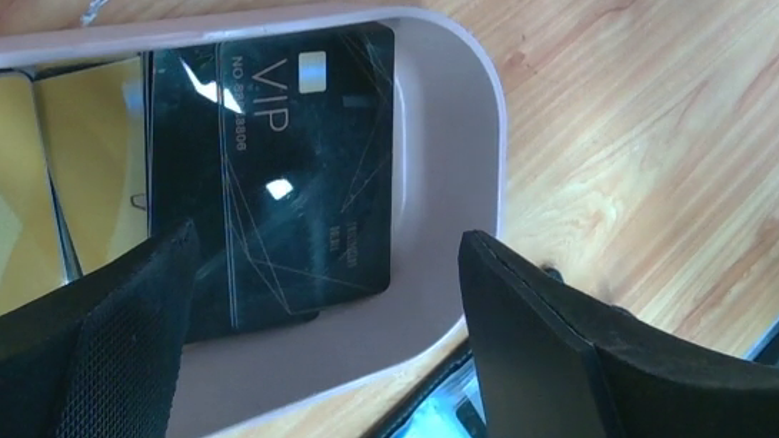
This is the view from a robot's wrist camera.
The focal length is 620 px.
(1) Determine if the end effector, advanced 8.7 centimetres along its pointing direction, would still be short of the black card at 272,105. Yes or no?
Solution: No.
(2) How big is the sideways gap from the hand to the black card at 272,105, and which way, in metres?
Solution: Left: 0.016 metres.
